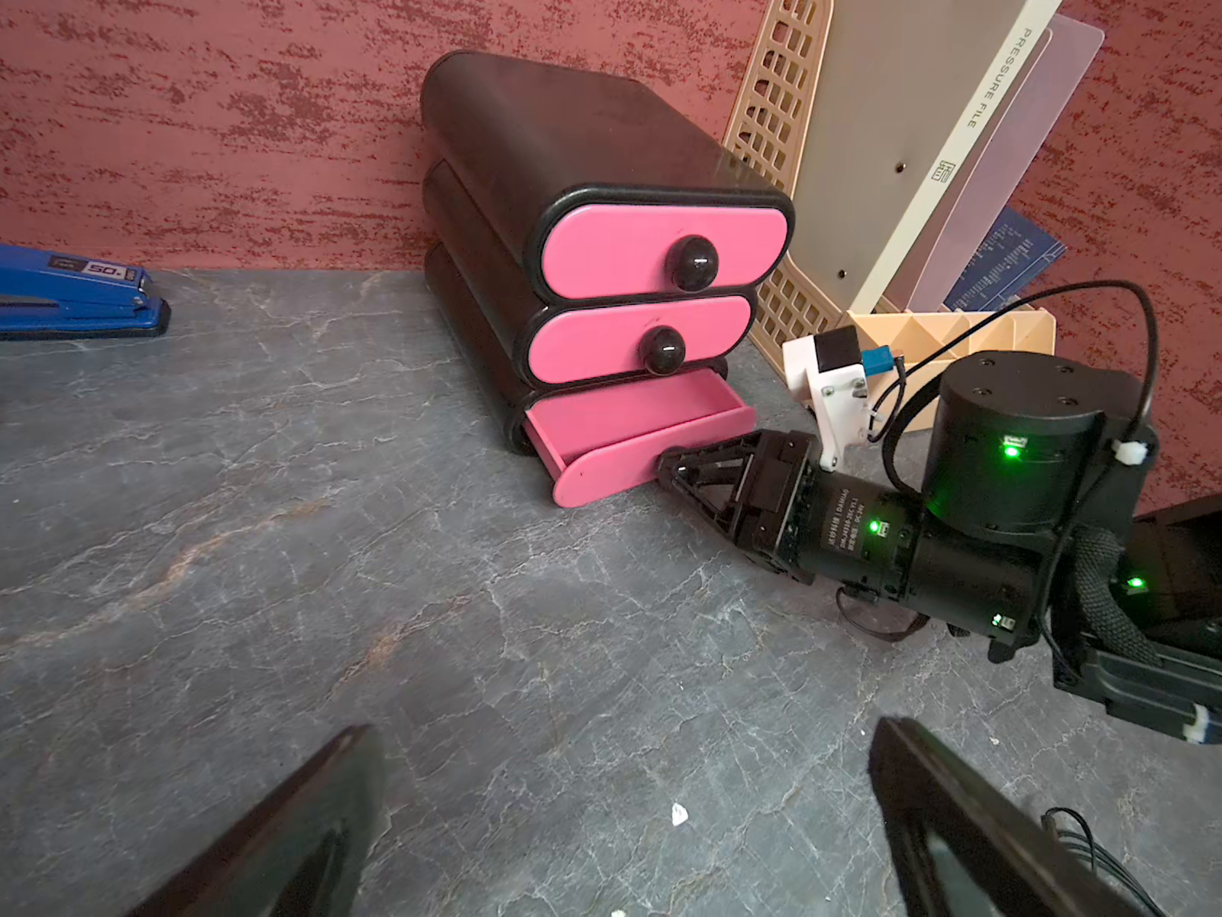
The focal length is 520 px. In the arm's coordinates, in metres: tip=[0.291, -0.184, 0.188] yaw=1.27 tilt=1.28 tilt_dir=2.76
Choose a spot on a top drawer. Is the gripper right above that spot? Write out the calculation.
Top drawer: pixel (616, 202)
Where the gripper would land: (519, 902)
Gap right in the picture ≈ -0.007 m (as if seen from straight overhead; perspective puts the point's pixel right of the landing spot)
Gap up in the picture ≈ 0.242 m
Picture right, in the arm's axes = (cos(yaw), sin(yaw)) = (cos(1.27), sin(1.27)) = (0.296, 0.955)
Picture up, in the arm's axes = (-sin(yaw), cos(yaw)) = (-0.955, 0.296)
Move = gap right × picture right + gap up × picture up = -0.007 × (0.296, 0.955) + 0.242 × (-0.955, 0.296) = (-0.233, 0.065) m
Goal = tip + move = (0.291, -0.184) + (-0.233, 0.065) = (0.058, -0.119) m
Distance to move = √((-0.233)² + 0.065²) = 0.242 m
Lined up (within 0.02 m)? 0.242 ≥ 0.02, so no
